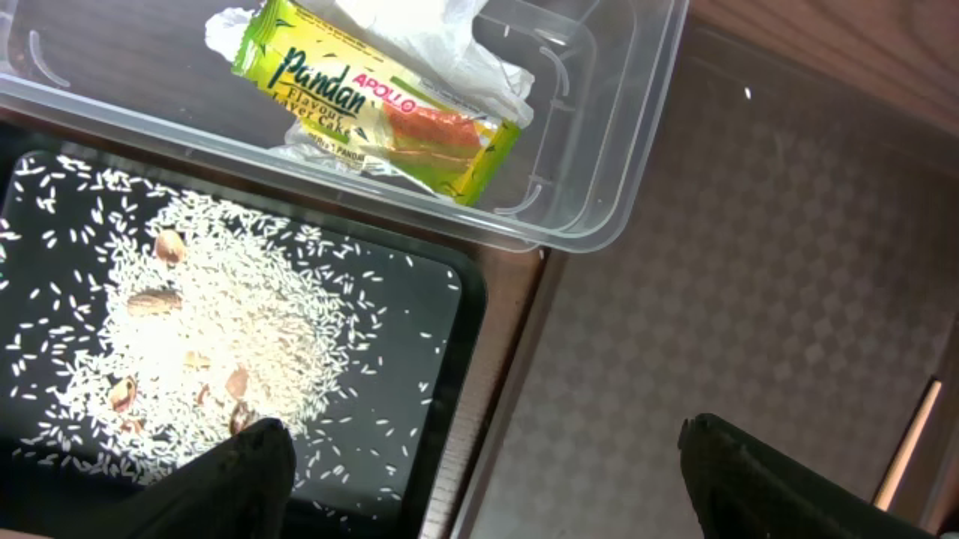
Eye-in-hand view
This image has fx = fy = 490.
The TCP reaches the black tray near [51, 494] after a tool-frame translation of 23.9 cm left, 15.7 cm down and 11.4 cm forward.
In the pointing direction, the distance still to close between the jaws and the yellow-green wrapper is 18.6 cm.
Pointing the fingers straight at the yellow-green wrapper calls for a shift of 5.7 cm left and 3.7 cm up.
